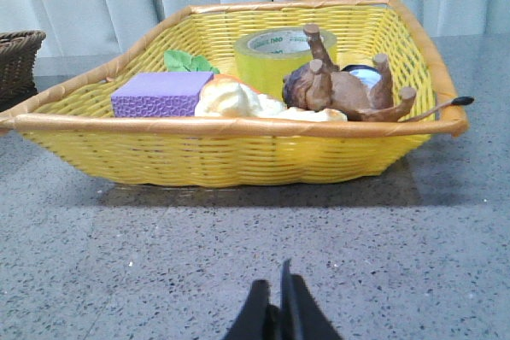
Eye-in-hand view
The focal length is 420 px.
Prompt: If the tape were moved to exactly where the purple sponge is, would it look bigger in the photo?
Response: yes

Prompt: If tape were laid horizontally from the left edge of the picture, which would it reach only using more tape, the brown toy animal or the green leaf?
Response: the brown toy animal

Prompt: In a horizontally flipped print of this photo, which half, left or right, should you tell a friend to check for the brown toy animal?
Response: left

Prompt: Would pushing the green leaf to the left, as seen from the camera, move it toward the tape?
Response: no

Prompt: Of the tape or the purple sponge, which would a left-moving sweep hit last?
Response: the purple sponge

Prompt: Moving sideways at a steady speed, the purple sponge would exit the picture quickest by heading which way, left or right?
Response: left

